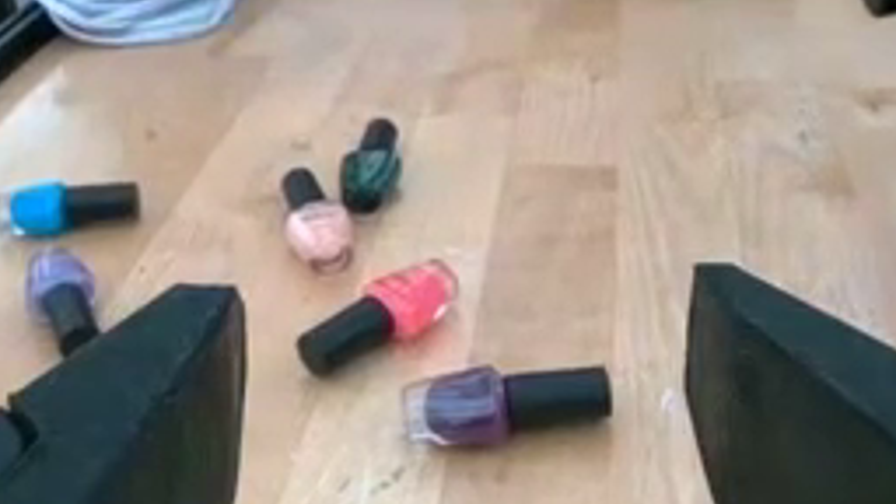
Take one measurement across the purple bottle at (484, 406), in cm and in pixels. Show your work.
Real size ~ 6.3 cm
Edge pixels: (404, 406), (610, 406)
Apparent size = 610 - 404 = 206 px
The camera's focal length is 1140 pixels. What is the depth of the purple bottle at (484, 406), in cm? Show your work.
Distance from the camera = focal length * real size / apparent size = 1140 * 6.3 / 206 = 34.9 cm
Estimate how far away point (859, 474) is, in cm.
7.5
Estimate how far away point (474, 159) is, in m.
0.516
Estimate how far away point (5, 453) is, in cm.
6.8
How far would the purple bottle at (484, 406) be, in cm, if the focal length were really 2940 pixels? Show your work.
Distance from the camera = focal length * real size / apparent size = 2940 * 6.3 / 206 = 89.9 cm
